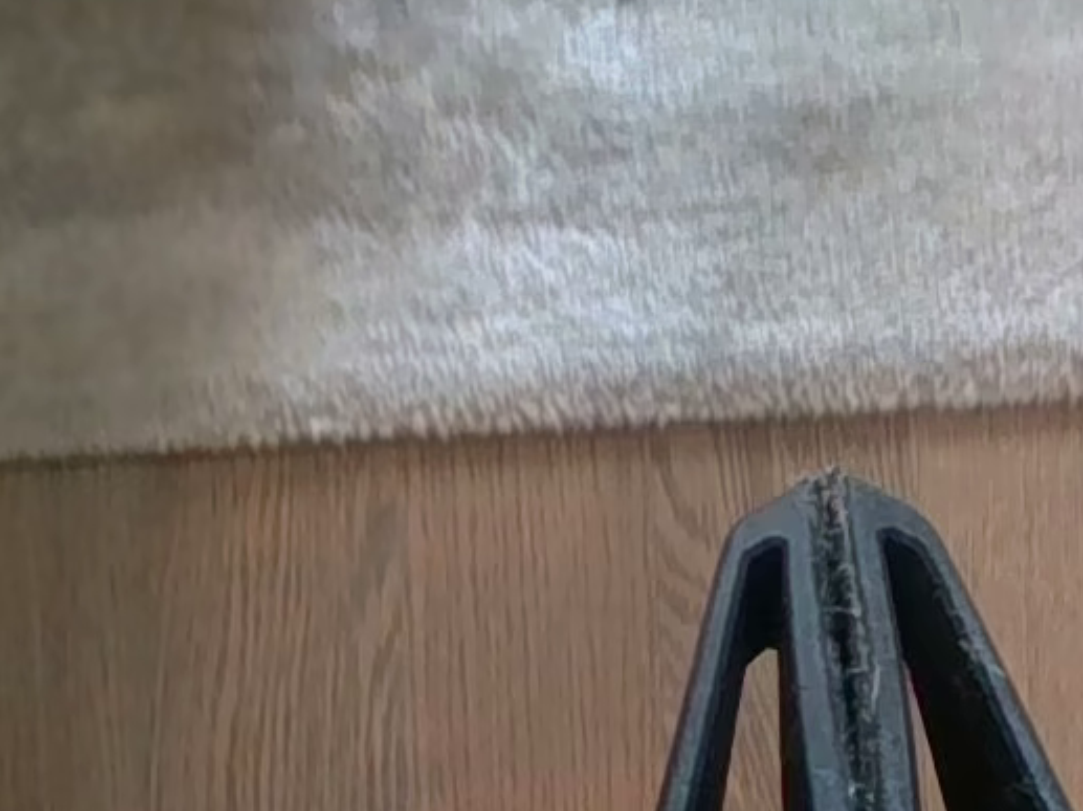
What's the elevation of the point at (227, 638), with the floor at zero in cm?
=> 0.0 centimetres
